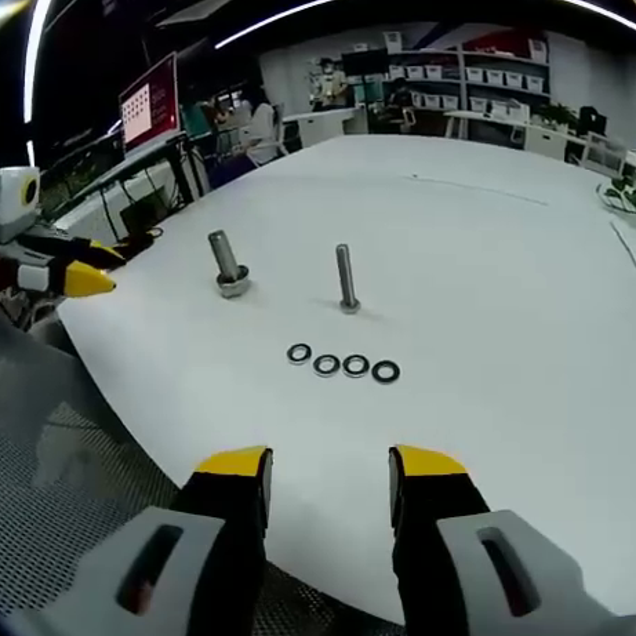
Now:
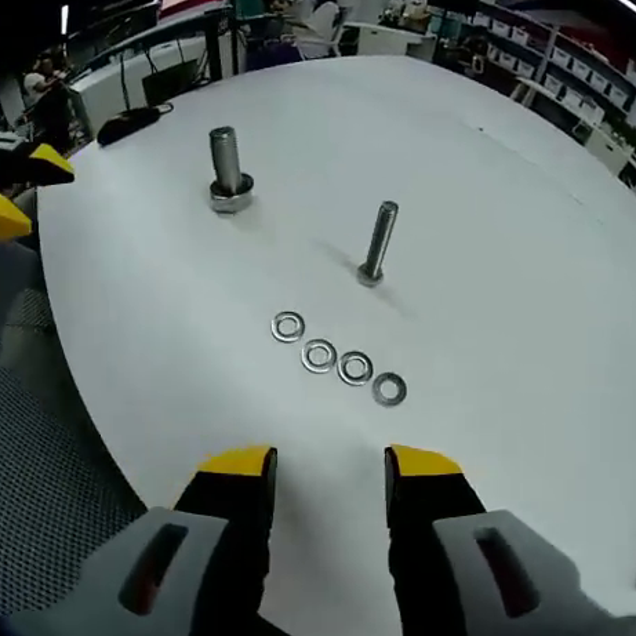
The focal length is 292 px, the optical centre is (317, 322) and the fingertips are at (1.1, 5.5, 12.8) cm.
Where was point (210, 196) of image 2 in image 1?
[218, 286]
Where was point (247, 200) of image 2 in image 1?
[246, 284]
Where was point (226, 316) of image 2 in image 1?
[250, 359]
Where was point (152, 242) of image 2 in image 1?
[179, 327]
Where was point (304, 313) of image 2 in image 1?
[309, 342]
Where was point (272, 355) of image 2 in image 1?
[290, 374]
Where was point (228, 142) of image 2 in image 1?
[222, 242]
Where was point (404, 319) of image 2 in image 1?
[388, 327]
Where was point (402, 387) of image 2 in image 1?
[396, 368]
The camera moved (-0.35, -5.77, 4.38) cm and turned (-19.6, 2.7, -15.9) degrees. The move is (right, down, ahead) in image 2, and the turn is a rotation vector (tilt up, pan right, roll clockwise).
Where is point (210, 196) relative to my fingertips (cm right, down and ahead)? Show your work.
In image 1: (218, 286)
Lens distortion: too large to triangulate
Depth ≈ 20.2 cm
Right of the camera ≈ -8.4 cm
Down from the camera ≈ -9.8 cm
From the fingertips = (right, down, depth) − fingertips = (-8.4, -9.8, 20.2) − (1.1, 5.5, 12.8) = (-9.5, -15.3, 7.4) cm
Between the fingers? no
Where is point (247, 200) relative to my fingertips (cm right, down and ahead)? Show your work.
In image 1: (246, 284)
Lens distortion: too large to triangulate
Depth ≈ 21.1 cm
Right of the camera ≈ -5.5 cm
Down from the camera ≈ -9.6 cm
From the fingertips = (right, down, depth) − fingertips = (-5.5, -9.6, 21.1) − (1.1, 5.5, 12.8) = (-6.6, -15.1, 8.3) cm
Between the fingers? no
